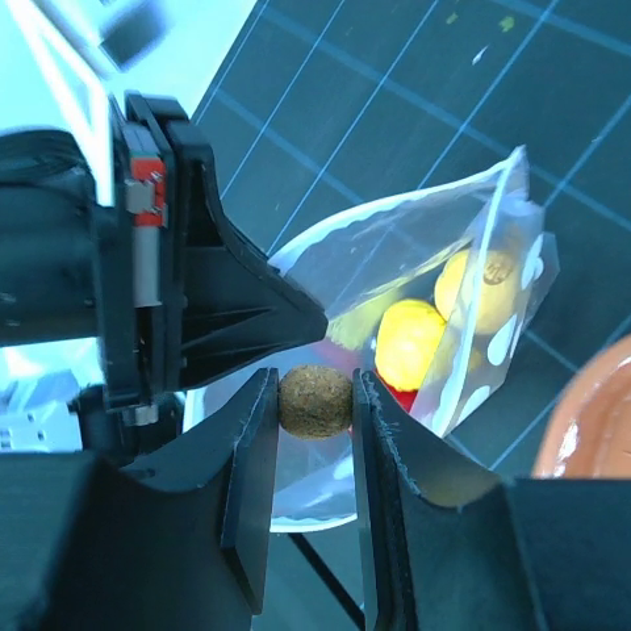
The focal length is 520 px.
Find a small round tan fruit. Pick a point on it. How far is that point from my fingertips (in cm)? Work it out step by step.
Where the fingertips would meet: at (315, 377), depth ≈ 14.9 cm
Small round tan fruit: at (316, 402), depth ≈ 13.2 cm
Forward = object depth − fingertip depth = 13.2 − 14.9 = -1.7 cm
Right of the fingertips ≈ 0.0 cm
Down from the fingertips ≈ 0.4 cm
Straight-line distance = √(forward² + right² + down²) = √((-1.7)² + 0.0² + 0.4²) = 1.7 cm
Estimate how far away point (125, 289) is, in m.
0.153
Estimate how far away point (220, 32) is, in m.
0.627
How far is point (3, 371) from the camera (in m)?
0.768
